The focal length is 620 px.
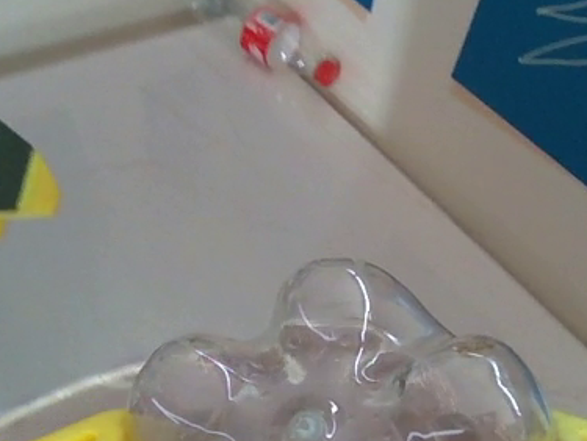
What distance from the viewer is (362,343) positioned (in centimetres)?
9.4

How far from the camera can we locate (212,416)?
0.286ft

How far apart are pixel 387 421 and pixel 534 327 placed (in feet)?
1.795

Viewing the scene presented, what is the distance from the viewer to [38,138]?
66.5 centimetres

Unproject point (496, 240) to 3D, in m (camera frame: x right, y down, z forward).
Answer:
(0.216, 0.021, 0.641)

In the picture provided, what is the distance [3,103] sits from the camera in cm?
69.2

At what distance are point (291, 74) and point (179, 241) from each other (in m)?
0.301

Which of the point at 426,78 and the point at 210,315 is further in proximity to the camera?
the point at 426,78

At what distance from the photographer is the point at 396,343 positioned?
0.093 metres

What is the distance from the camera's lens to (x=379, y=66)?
68.6 centimetres

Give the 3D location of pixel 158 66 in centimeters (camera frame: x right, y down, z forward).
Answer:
(-16.4, -18.9, 76.7)

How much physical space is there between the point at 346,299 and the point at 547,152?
504 millimetres

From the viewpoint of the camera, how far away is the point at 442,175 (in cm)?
67.3

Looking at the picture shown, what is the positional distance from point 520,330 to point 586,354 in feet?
0.214

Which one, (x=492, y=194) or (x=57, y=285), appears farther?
(x=492, y=194)

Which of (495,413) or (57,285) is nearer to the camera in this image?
(495,413)

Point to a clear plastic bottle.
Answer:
(334,387)

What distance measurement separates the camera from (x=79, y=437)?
8.4cm
